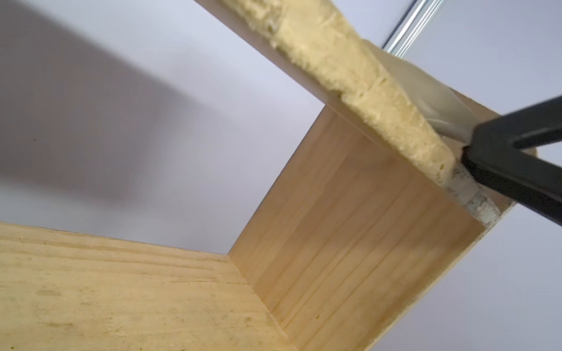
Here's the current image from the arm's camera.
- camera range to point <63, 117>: 41.5 cm
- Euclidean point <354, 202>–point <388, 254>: 5.8 cm
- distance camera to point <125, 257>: 31.4 cm
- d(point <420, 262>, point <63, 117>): 40.9 cm
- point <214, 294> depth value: 35.7 cm
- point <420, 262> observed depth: 32.6 cm
